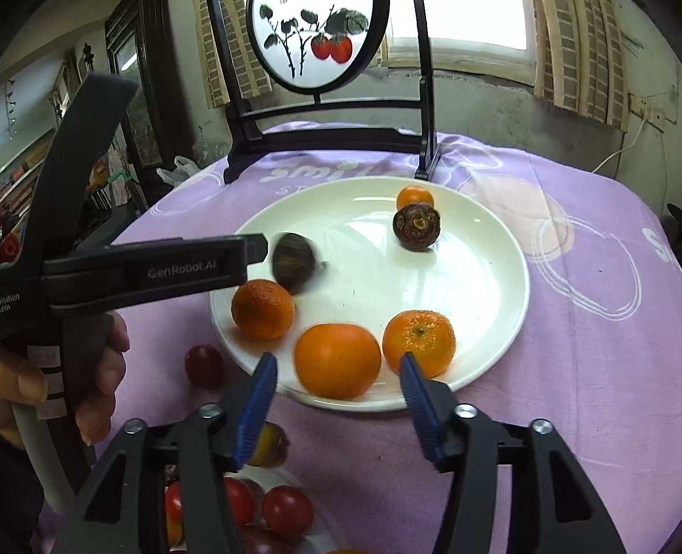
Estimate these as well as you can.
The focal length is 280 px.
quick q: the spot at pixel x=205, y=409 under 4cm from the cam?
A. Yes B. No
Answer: B
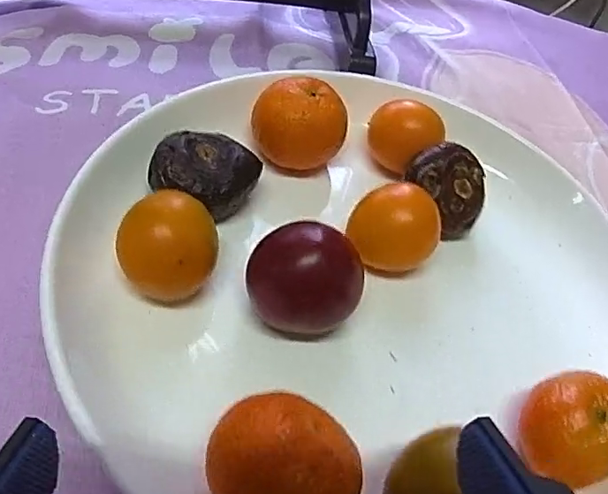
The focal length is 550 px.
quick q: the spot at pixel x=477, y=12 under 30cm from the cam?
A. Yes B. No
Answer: B
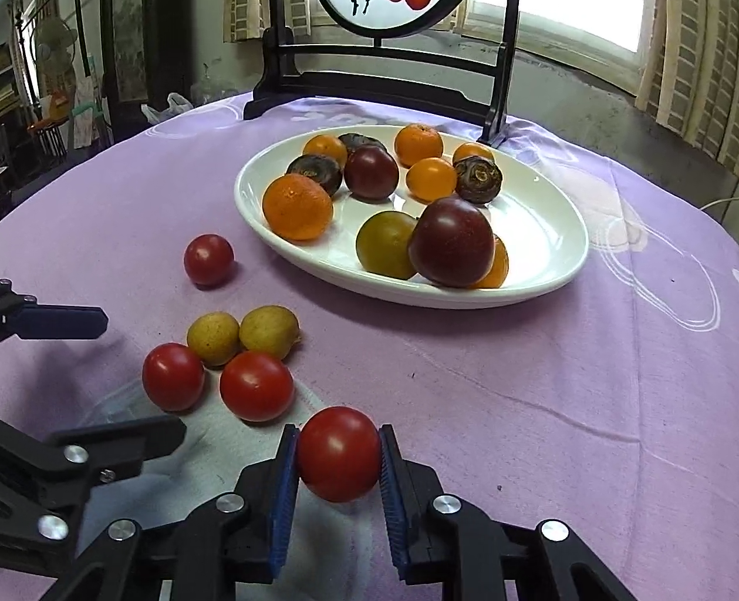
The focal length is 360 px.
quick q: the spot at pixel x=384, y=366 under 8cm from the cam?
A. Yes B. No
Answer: B
